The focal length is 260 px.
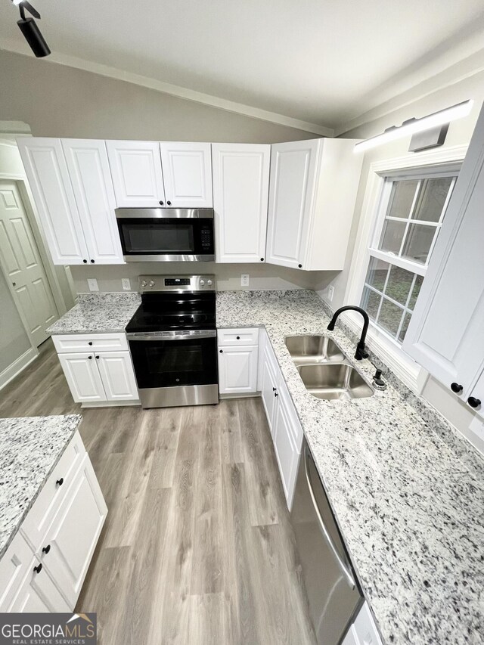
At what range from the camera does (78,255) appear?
2.13 m

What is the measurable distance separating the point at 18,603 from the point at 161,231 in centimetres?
199

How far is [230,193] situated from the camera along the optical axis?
6.63ft

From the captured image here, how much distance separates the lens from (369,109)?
1.60 metres

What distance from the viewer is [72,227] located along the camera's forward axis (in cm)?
204

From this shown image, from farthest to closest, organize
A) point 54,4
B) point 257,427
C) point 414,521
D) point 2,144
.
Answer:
point 2,144 > point 257,427 > point 54,4 > point 414,521

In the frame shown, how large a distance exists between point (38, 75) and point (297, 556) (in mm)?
3660

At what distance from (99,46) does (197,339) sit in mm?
1974

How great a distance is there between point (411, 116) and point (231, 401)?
2.41 meters

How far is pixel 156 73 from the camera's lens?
1831 millimetres

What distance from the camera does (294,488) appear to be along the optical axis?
4.64ft

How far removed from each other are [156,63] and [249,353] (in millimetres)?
2125

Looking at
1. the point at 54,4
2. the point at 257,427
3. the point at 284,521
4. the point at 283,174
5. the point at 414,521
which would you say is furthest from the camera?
the point at 257,427

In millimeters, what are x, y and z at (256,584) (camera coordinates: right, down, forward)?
(78, 1386, 1364)

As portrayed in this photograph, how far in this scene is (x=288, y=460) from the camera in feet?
5.02

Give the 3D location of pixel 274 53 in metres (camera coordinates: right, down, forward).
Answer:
(0.16, -1.27, 1.22)

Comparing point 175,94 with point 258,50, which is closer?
point 258,50

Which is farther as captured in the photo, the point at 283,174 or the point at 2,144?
the point at 2,144

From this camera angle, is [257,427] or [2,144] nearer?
[257,427]

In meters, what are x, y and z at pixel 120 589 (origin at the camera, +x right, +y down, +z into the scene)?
(-0.63, 1.39, 1.35)

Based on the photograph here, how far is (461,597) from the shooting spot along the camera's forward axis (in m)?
0.66

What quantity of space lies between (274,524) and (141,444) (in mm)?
1165

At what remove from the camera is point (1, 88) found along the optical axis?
6.21 ft
